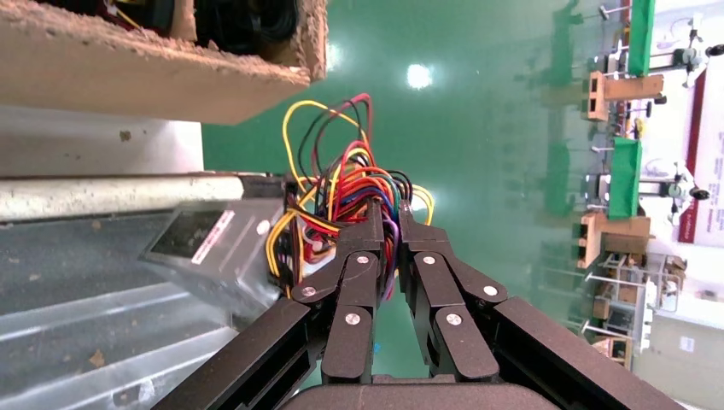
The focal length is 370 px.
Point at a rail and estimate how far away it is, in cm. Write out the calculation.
Pixel: (111, 196)
Edge pixels: (121, 177), (122, 212)
Size in the image = √((122 − 121)² + (212 − 177)²) = 35 px
True size ≈ 3.0 cm
Depth = focal length × true size / size in the image = 370 × 3.0 / 35 = 31.7 cm
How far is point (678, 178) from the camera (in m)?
4.82
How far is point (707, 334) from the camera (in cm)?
508.8
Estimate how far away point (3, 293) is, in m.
0.31
